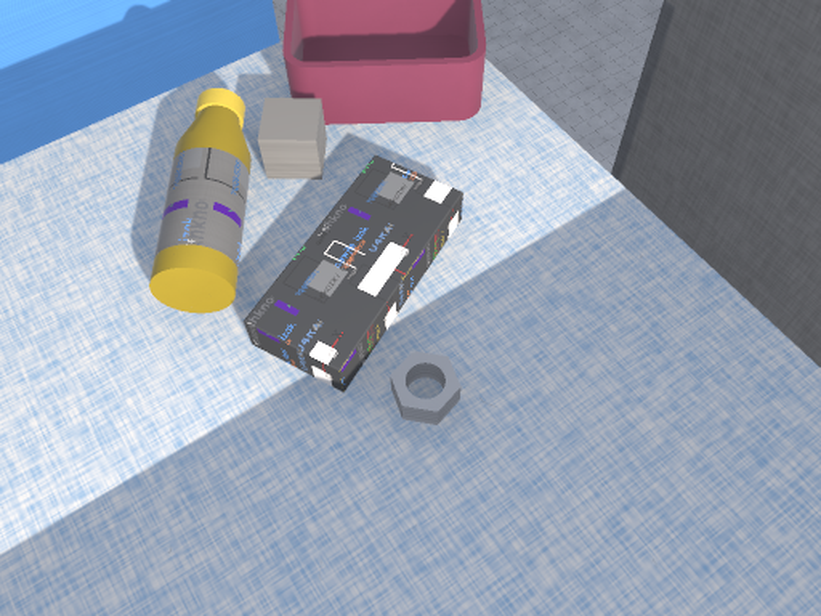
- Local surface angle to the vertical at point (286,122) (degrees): 90
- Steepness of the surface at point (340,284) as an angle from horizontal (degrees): 0
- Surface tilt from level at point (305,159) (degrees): 90
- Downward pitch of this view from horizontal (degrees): 58
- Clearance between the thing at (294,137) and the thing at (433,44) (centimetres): 1.2
